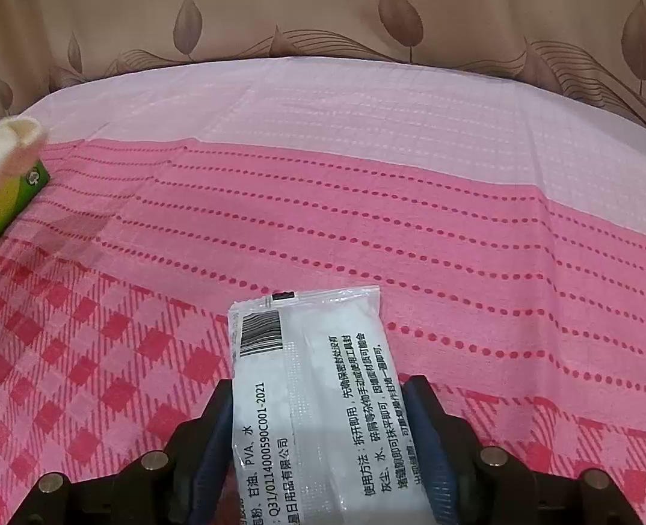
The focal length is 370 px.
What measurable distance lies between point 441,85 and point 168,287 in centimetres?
29.1

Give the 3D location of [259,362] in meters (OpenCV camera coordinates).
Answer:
(-0.019, 0.030, 0.109)

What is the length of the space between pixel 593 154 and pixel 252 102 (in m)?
0.290

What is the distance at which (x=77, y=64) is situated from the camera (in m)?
0.502

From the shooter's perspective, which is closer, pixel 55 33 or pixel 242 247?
pixel 242 247

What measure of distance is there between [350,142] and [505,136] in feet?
0.384

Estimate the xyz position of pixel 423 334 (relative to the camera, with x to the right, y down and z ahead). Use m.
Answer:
(0.038, 0.027, 0.136)

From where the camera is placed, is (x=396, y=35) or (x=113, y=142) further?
(x=396, y=35)

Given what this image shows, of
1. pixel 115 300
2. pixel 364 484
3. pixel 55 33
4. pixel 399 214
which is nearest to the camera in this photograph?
pixel 364 484

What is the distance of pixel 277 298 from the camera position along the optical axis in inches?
5.16

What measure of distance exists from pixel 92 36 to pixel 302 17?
0.388 meters

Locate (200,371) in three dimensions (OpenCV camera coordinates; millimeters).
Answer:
(-46, 40, 130)

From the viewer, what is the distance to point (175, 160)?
0.244 metres

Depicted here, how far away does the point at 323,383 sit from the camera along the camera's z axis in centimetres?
10.4

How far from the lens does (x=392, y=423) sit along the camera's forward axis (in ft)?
0.313

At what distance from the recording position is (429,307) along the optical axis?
14.4 cm

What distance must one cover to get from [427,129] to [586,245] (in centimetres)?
13.6

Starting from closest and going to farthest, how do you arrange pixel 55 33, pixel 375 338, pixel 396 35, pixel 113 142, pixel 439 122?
1. pixel 375 338
2. pixel 439 122
3. pixel 113 142
4. pixel 396 35
5. pixel 55 33

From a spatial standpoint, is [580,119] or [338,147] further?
[580,119]

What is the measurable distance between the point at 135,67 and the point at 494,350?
599 mm

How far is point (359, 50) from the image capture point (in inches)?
14.31

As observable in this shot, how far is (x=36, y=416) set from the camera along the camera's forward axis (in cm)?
11.4

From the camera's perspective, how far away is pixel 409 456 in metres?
0.087
